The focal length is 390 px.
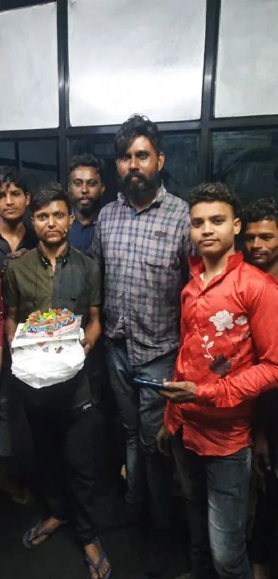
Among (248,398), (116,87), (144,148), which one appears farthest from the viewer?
(116,87)

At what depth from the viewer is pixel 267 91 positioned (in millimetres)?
2297

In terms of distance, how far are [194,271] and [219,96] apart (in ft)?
5.04

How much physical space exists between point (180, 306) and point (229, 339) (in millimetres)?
552

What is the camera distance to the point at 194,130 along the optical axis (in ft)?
8.24

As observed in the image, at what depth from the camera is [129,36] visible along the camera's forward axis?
2613 millimetres

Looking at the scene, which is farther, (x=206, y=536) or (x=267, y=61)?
(x=267, y=61)

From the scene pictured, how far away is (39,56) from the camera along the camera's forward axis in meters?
2.96

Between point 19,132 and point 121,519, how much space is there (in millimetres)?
2808

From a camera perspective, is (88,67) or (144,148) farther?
(88,67)

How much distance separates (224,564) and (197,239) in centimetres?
114

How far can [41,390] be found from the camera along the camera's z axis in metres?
1.65

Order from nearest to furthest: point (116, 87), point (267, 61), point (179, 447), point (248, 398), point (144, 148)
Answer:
point (248, 398)
point (179, 447)
point (144, 148)
point (267, 61)
point (116, 87)

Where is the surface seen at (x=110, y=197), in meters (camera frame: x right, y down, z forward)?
(-0.22, -0.70, 2.95)

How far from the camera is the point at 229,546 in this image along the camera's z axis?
53.1 inches

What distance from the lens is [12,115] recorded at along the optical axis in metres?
3.13

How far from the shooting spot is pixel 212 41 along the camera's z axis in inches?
92.9

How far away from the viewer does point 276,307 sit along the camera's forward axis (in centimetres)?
121

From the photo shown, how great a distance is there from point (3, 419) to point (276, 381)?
4.96ft

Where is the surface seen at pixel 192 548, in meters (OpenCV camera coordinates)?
(0.22, 1.08, 1.62)

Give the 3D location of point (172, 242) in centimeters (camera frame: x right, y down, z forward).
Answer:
(15, -21, 175)

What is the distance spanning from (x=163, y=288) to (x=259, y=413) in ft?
2.15

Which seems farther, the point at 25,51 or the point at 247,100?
the point at 25,51
